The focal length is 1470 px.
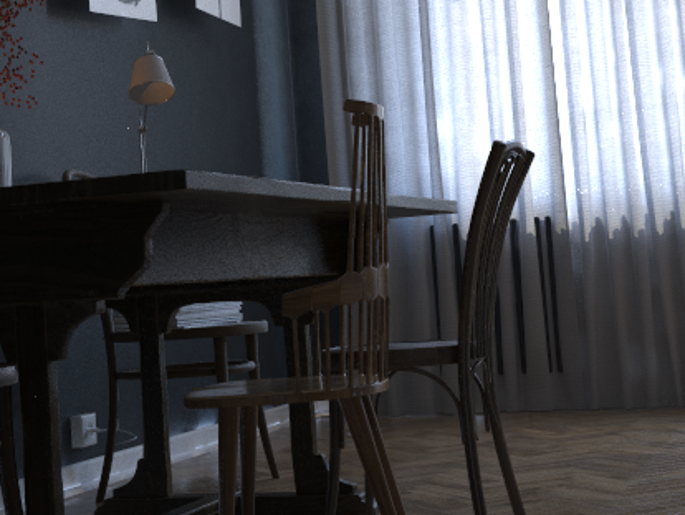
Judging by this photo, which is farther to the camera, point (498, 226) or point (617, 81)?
point (617, 81)

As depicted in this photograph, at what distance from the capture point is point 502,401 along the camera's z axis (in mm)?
5789

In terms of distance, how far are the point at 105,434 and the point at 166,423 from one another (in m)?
0.83

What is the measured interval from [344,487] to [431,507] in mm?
212

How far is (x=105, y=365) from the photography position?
14.7 feet

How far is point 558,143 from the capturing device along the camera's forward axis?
5.64 metres

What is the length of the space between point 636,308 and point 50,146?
2.43 m

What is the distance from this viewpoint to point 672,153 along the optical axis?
5488 mm

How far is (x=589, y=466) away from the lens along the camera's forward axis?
4091 mm

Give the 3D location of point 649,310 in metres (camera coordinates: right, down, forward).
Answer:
(1.14, 0.19, 5.53)

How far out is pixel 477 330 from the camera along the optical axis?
10.2 ft

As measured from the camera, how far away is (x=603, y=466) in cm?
407

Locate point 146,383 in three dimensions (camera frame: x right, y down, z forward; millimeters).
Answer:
(-489, 312, 3678)

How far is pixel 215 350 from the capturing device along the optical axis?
394 centimetres

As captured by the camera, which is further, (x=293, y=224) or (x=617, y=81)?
(x=617, y=81)

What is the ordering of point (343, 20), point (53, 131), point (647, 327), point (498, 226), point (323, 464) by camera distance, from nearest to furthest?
point (498, 226)
point (323, 464)
point (53, 131)
point (647, 327)
point (343, 20)

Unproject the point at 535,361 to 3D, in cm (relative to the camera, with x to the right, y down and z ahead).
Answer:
(73, 39, 568)

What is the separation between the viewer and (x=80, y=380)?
4.32 m

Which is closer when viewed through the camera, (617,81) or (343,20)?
(617,81)

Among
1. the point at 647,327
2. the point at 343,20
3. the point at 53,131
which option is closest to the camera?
the point at 53,131

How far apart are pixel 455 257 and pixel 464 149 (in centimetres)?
43

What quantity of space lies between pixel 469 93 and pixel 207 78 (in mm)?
1086

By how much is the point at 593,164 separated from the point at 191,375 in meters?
2.28
